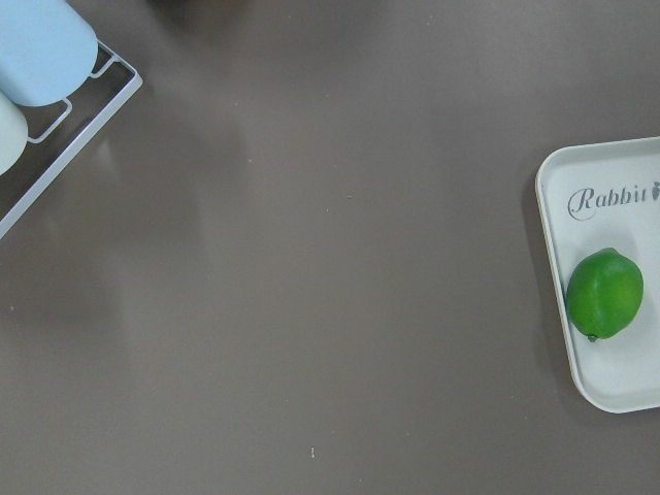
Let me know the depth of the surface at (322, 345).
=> 387 millimeters
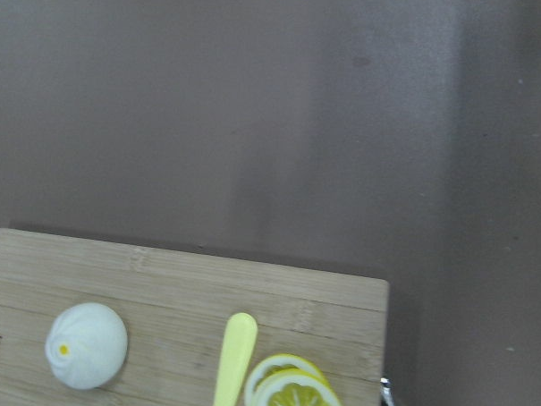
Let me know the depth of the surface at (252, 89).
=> 338 millimeters
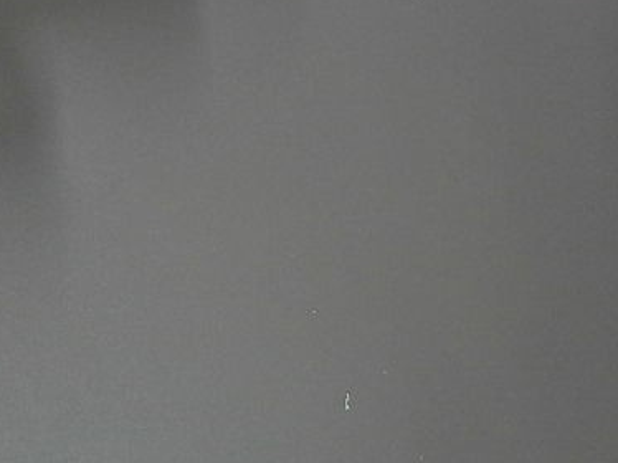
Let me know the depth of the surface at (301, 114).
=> 362 millimeters
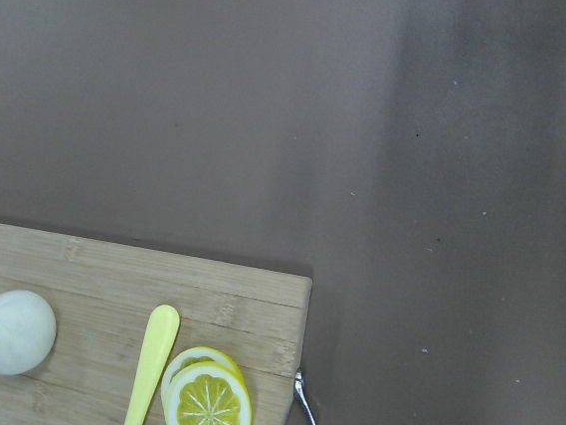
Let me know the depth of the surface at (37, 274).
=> 359 millimeters
